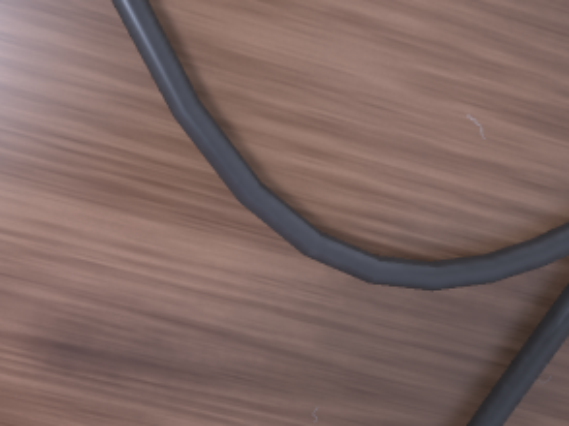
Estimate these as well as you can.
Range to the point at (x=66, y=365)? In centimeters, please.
around 14.7 cm
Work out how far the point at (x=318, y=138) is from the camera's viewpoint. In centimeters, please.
around 13.9 cm
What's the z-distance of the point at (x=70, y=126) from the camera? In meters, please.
around 0.132 m
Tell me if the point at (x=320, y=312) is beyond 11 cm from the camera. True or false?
true
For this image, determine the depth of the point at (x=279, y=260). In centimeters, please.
around 14.6 cm
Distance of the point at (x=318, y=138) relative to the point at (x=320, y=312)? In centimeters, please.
around 3.7 cm
